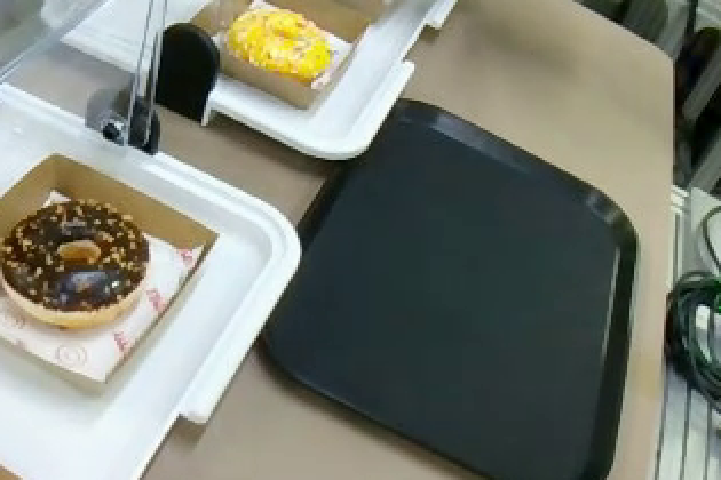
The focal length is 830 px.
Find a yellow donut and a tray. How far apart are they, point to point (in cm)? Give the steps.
Yellow donut: at (275, 40), depth: about 69.6 cm
Tray: at (458, 302), depth: about 59.4 cm
Gap in the image plane: about 26.0 cm
Depth gap = 69.6 - 59.4 = 10.2 cm
Straight-line distance = sqrt(gap in the image plane^2 + depth gap^2) = sqrt(26.0^2 + 10.2^2) = 27.9 cm
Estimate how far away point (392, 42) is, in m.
0.79
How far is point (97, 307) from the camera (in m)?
0.48
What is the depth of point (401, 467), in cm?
49.5
